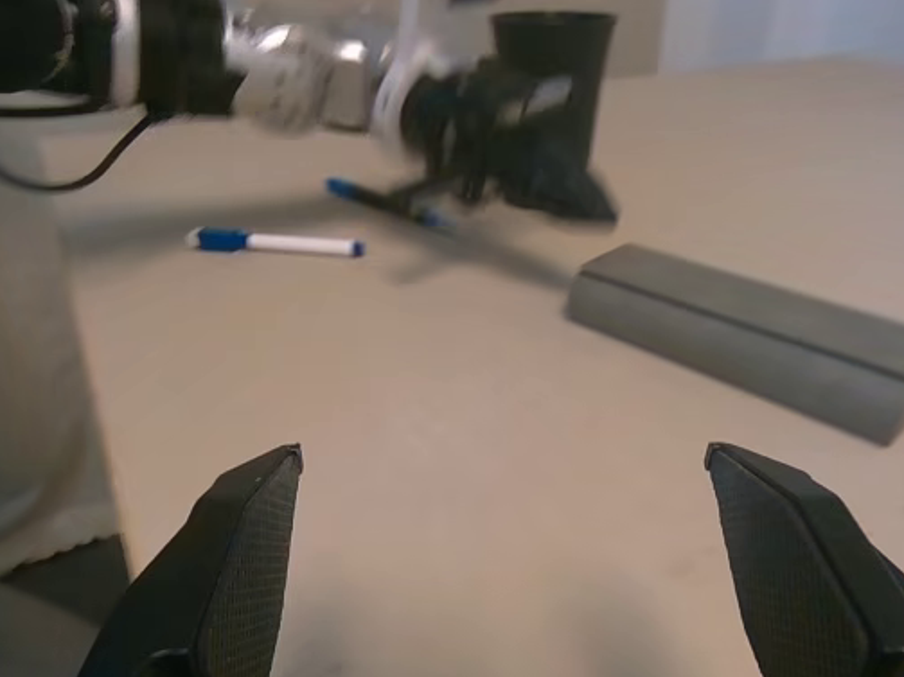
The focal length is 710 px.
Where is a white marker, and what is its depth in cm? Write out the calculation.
Position in the image: (275, 243)
Edges: (187, 237), (363, 252)
Size in pixels = √((363 − 187)² + (252 − 237)²) = 177 px
Actual size ≈ 11.5 cm
Distance = focal length × actual size ÷ size in pixels = 710 × 11.5 ÷ 177 = 46.1 cm
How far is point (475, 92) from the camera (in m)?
0.36
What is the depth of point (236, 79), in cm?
38.3
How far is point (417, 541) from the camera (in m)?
0.24
